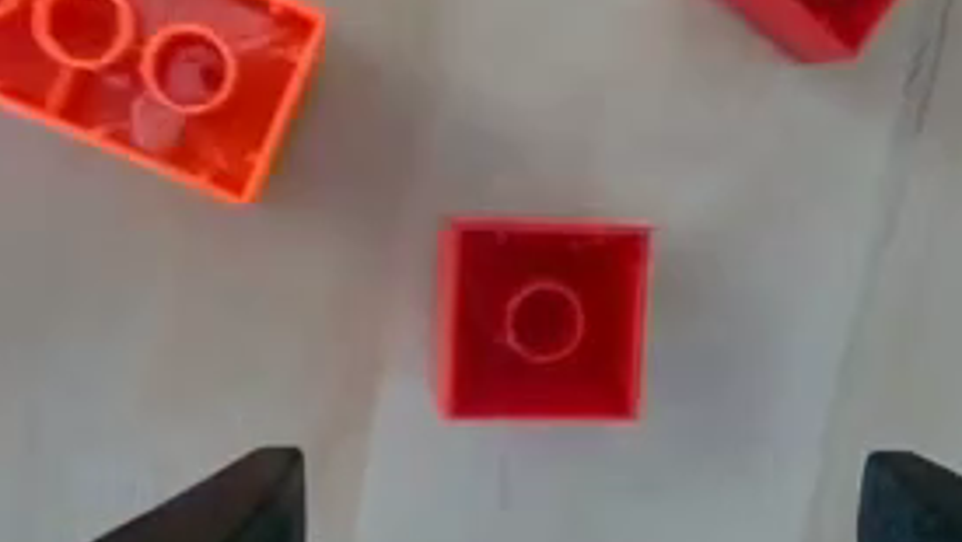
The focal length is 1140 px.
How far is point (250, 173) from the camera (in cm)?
17.2
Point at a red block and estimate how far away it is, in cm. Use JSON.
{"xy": [543, 281], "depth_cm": 18.2}
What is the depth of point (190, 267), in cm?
19.2
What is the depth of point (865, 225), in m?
0.215
